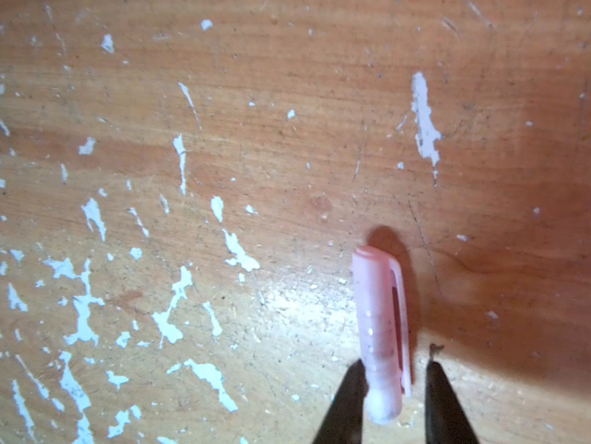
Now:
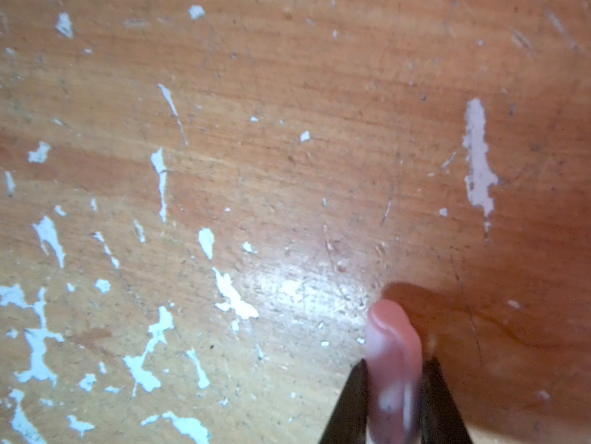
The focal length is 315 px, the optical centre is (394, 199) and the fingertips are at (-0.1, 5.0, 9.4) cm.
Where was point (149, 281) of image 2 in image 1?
[173, 245]
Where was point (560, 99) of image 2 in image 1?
[482, 66]
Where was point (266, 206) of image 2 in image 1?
[263, 173]
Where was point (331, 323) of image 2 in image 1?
[318, 268]
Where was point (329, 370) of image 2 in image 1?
[318, 309]
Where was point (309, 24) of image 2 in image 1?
[290, 26]
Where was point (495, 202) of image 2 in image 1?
[439, 154]
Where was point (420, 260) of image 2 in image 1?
[385, 207]
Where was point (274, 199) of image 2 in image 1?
[269, 167]
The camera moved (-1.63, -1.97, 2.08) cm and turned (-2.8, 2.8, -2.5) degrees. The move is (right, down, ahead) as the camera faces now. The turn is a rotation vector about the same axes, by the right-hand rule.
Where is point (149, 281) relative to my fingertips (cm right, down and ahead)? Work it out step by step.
Same point in image 1: (173, 245)
Lens distortion: small
Corrected for the turn = (173, 245) rotated by (2.8, -2.8, 2.5) degrees = (149, 220)
Disparity in y = 220 − 281 = -61 px
Pixels from centre = 220 − 199 = 21 px
Depth = (focal length × move down − pixels from centre × move ahead) ÷ disparity = (315 × (-1.97) − 21 × 2.08) ÷ (-61) = (-620.55 − 43.68) ÷ (-61) = -664.23 ÷ (-61) = 10.9 cm
Right of the camera = (x − centre x) × depth ÷ focal length = (149 − 394) × 10.9 ÷ 315 = -8.5 cm
Down from the camera = (y − centre y) × depth ÷ focal length = (281 − 199) × 10.9 ÷ 315 = 2.8 cm
Offset = (right, down, depth) − fingertips = (-8.5, 2.8, 10.9) − (-0.1, 5.0, 9.4) = (-8.4, -2.2, 1.5) cm
Would the fingertips close on that exact spot? no
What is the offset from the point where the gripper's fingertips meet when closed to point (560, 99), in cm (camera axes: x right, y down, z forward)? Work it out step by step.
Same point in image 1: (482, 66)
Lens distortion: small
Corrected for the turn = (482, 66) rotated by (2.8, -2.8, 2.5) degrees = (473, 53)
Disparity in x = 473 − 560 = -87 px
Pixels from centre = 473 − 394 = 79 px
Depth = (focal length × move right − pixels from centre × move ahead) ÷ disparity = (315 × (-1.63) − 79 × 2.08) ÷ (-87) = (-513.45 − 164.32) ÷ (-87) = -677.77 ÷ (-87) = 7.8 cm
Right of the camera ≈ 4.1 cm
Down from the camera ≈ -2.3 cm
Offset = (right, down, depth) − fingertips = (4.1, -2.3, 7.8) − (-0.1, 5.0, 9.4) = (4.2, -7.3, -1.6) cm
Would the fingertips close on that exact spot? no
